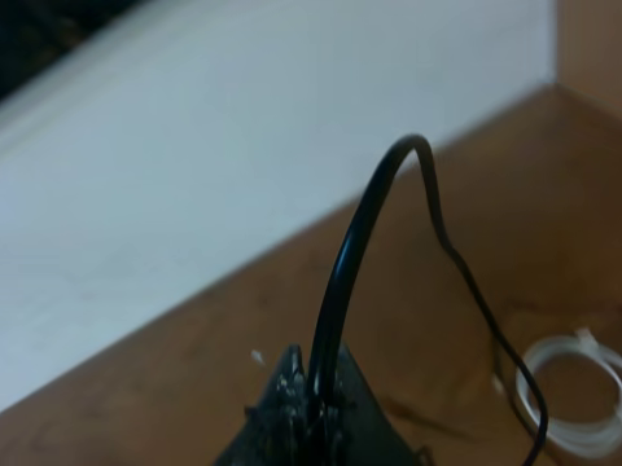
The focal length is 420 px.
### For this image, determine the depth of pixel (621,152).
53.1 cm

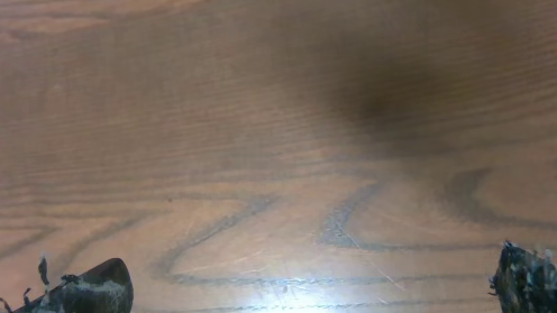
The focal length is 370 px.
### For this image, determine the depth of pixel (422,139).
26.6 cm

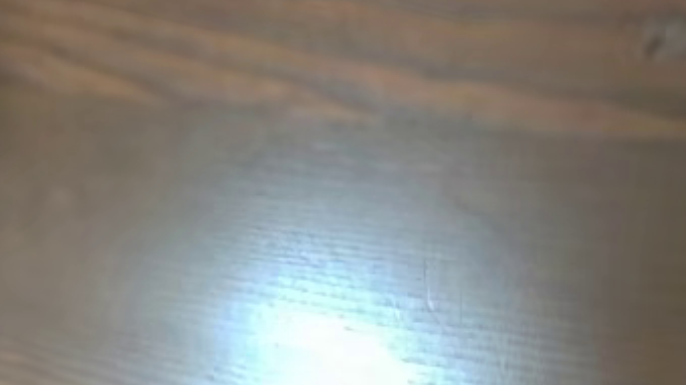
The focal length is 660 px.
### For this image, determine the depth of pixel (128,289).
33.6 cm

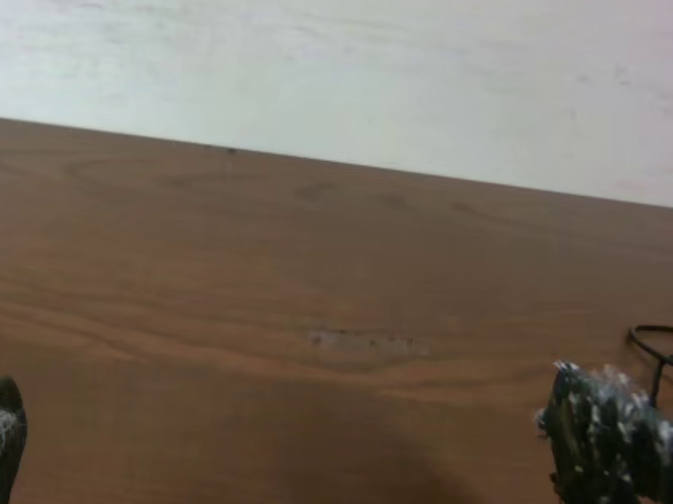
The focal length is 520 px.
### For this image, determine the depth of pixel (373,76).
55.3 cm

